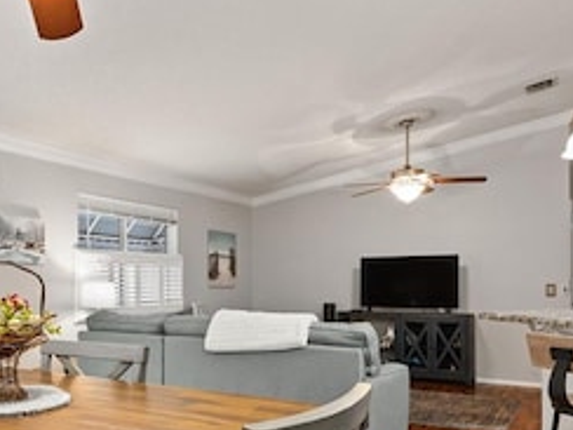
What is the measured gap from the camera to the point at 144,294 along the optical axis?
6.26 m

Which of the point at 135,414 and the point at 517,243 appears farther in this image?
the point at 517,243

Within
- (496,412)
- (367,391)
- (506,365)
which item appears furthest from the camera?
(506,365)

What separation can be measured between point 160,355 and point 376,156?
446 centimetres

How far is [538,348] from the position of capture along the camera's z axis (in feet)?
8.76

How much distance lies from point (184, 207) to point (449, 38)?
11.6 feet

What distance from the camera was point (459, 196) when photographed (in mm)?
7883

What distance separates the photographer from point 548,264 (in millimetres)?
7494

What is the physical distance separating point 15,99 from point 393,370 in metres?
2.94

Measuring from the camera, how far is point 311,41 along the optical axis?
3.88 metres

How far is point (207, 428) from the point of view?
134 centimetres

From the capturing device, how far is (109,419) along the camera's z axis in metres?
1.38

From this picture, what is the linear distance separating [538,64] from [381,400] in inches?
117

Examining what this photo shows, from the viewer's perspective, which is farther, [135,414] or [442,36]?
[442,36]

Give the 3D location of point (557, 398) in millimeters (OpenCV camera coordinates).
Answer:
(932, 688, 2553)

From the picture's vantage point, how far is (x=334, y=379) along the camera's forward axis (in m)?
3.52

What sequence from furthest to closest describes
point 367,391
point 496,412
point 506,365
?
point 506,365, point 496,412, point 367,391

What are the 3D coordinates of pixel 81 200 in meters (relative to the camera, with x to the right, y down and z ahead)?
(-1.84, -0.14, 5.29)

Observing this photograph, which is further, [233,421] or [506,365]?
[506,365]

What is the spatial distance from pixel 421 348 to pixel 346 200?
204 centimetres

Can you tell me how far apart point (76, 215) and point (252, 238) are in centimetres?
382

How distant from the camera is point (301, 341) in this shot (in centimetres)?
361

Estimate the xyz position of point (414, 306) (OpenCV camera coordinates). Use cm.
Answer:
(133, 108, 761)
